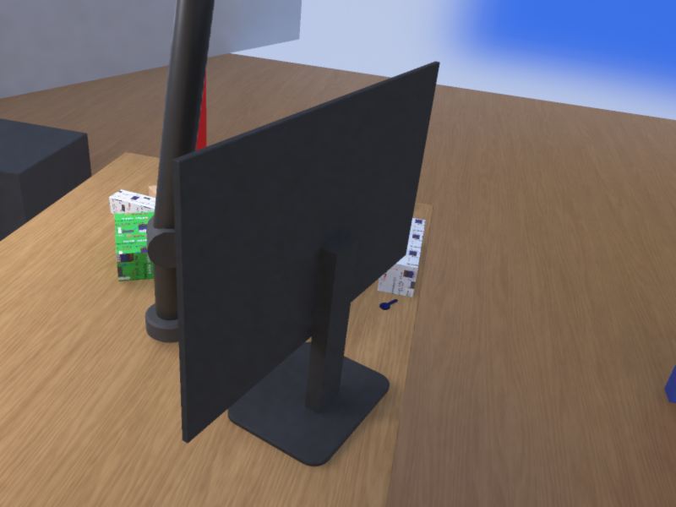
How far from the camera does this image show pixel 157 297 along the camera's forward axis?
3.347 feet

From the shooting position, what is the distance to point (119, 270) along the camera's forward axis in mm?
1166

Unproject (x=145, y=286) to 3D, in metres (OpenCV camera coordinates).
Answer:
(-0.355, 0.062, 1.172)

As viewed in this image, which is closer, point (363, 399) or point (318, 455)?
point (318, 455)

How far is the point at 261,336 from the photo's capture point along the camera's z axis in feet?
2.454

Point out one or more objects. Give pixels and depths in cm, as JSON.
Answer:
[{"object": "monitor", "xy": [294, 262], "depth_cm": 75.4}]

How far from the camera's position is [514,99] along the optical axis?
215.90 inches

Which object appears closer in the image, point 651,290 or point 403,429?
point 403,429

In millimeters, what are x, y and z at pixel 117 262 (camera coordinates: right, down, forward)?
(-401, 16, 1157)

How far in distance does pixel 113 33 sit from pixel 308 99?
5.048ft

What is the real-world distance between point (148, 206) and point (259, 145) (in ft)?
2.682

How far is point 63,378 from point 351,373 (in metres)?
0.434

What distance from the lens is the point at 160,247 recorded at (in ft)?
3.124

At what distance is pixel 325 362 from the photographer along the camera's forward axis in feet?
2.874

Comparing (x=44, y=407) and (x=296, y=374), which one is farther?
(x=296, y=374)

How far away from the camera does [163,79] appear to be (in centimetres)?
498.8

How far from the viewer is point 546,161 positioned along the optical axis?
4222mm

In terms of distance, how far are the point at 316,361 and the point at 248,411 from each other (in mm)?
129
